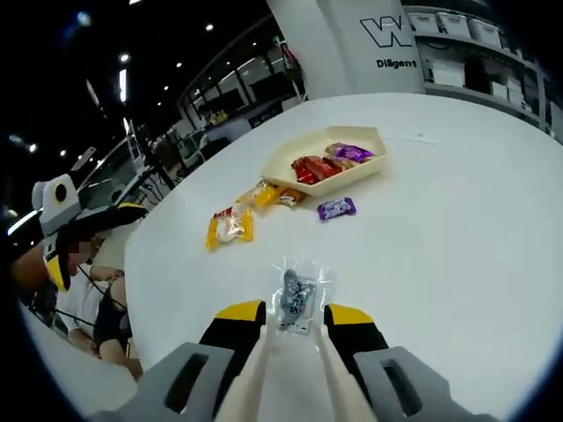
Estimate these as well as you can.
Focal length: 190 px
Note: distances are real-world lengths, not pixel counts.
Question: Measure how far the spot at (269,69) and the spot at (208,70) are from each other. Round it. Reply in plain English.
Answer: Best guess: 2.0 m.

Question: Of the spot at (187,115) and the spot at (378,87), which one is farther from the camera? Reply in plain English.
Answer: The spot at (187,115) is deeper.

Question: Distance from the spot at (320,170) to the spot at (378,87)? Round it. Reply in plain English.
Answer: It comes to 2.5 m.

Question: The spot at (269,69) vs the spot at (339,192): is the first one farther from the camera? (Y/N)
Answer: Y

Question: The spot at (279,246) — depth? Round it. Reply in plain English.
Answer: About 0.2 m.

